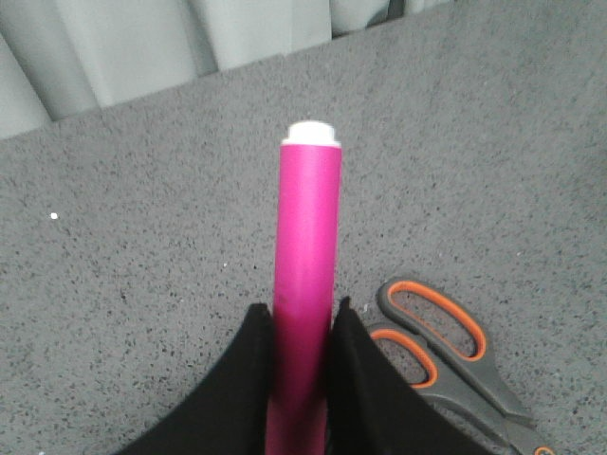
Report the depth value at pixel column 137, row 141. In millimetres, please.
380 millimetres
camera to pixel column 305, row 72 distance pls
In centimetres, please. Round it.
45 centimetres
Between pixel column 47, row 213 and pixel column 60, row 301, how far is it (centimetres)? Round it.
7 centimetres
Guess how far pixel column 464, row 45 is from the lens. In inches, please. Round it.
19 inches
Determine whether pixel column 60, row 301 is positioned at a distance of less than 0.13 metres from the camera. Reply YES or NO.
NO
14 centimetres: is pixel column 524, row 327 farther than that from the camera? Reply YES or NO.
YES
